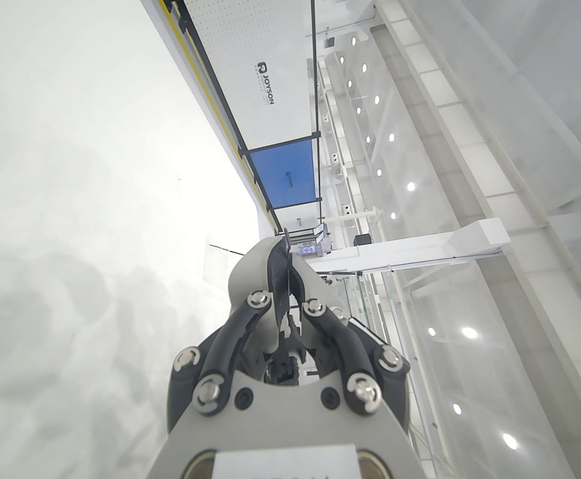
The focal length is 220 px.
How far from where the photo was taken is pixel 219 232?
1.400ft

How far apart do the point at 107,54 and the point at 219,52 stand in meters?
2.213

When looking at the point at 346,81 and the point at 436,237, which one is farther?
the point at 346,81

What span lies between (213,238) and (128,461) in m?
0.311

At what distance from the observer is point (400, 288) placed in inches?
189.57

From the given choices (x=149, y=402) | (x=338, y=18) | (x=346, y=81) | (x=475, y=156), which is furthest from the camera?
(x=346, y=81)

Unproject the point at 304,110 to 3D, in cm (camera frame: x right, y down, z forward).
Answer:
(17.5, -155.6, 220.5)

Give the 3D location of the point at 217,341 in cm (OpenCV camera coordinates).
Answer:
(-2.6, 3.2, 7.4)

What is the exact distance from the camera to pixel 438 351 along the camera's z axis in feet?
13.481

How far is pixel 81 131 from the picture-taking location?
17.7 centimetres

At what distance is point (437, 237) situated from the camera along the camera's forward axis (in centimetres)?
350.3

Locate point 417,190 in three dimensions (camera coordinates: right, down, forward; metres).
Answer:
(2.683, -1.307, 4.199)

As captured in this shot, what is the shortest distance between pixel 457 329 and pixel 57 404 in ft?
16.270

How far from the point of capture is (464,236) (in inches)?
123.53

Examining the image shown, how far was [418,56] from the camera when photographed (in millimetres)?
3905

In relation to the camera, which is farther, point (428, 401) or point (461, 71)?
point (428, 401)

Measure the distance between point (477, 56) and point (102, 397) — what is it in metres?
5.327

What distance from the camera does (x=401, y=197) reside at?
4.503 metres

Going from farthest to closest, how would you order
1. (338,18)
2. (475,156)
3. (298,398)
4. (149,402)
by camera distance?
1. (338,18)
2. (475,156)
3. (149,402)
4. (298,398)

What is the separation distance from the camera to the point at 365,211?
5393 mm

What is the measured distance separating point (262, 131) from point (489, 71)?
3614 mm

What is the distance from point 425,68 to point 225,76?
4157 millimetres

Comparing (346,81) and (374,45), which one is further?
(346,81)
